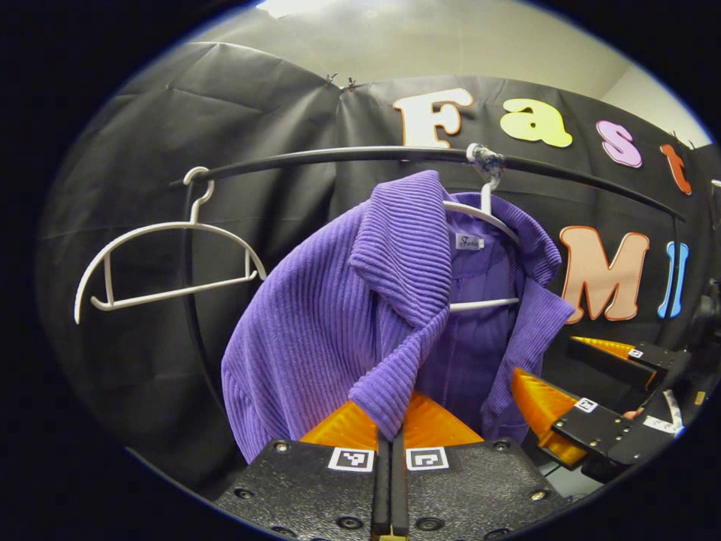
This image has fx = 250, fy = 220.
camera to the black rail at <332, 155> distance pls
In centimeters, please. It's 22.5 cm away.
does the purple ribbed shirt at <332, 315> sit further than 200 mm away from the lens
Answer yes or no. No.
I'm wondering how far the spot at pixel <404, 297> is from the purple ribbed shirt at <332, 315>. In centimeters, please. Looks like 4.4 cm.
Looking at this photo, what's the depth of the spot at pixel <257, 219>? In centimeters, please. Close to 55.2 cm.
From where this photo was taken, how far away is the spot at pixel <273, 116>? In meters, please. It's about 0.540 m away.
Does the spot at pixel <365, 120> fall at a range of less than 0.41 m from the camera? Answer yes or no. No.
